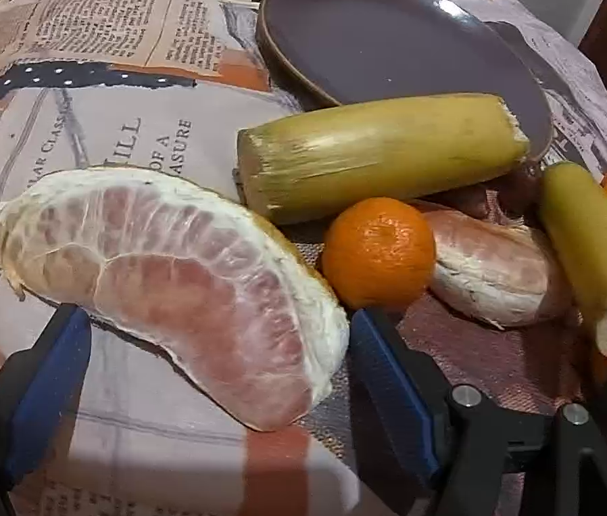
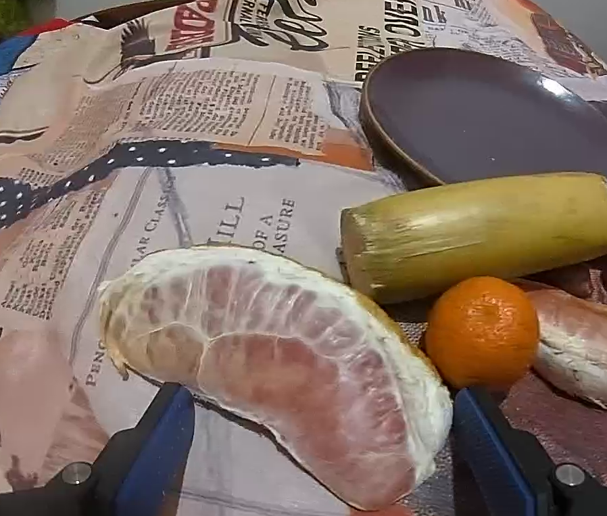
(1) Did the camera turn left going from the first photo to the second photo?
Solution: Yes
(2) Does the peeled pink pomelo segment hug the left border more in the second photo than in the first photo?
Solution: No
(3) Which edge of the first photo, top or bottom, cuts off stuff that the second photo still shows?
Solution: Top
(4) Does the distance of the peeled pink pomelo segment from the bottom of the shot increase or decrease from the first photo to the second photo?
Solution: Decrease
